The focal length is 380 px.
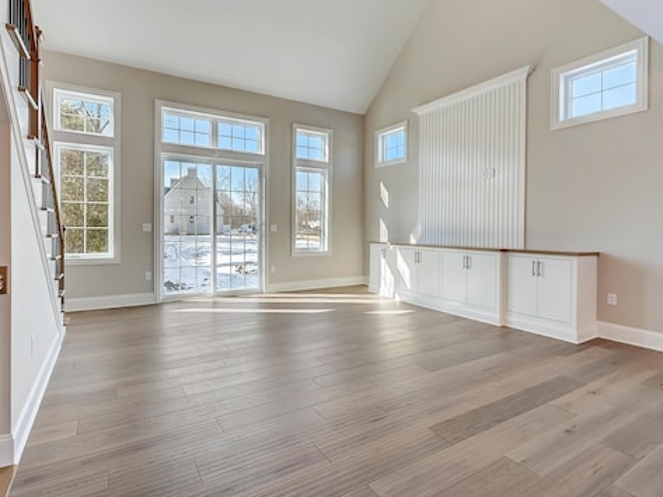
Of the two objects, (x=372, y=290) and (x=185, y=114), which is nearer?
(x=185, y=114)

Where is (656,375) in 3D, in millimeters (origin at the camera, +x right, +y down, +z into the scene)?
(2482, 967, 3104)

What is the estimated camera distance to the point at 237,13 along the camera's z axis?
4.93 metres

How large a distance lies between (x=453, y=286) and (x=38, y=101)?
464 cm

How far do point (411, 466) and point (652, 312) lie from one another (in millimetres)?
3278

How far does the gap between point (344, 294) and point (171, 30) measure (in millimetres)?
4607

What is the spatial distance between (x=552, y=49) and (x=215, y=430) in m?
5.04

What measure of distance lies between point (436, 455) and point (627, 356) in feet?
8.57

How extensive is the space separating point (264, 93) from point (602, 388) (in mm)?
5834

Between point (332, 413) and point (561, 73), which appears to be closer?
point (332, 413)

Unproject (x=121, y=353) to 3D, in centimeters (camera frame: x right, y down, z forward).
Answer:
(-187, 92, 335)

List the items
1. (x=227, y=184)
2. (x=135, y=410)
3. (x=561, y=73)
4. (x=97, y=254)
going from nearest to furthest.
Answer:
(x=135, y=410) < (x=561, y=73) < (x=97, y=254) < (x=227, y=184)

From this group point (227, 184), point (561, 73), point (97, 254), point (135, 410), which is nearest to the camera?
point (135, 410)

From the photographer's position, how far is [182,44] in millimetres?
5076

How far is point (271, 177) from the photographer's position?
253 inches

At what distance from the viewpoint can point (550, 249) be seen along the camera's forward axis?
449 cm

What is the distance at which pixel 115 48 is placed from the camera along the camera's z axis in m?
4.84

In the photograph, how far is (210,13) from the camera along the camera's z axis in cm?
482

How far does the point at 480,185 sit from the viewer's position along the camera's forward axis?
207 inches

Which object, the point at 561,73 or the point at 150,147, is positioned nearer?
the point at 561,73

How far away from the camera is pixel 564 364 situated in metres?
3.29

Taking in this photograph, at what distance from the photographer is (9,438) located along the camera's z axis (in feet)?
5.98

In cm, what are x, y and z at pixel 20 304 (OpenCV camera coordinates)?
(-170, 30, 202)
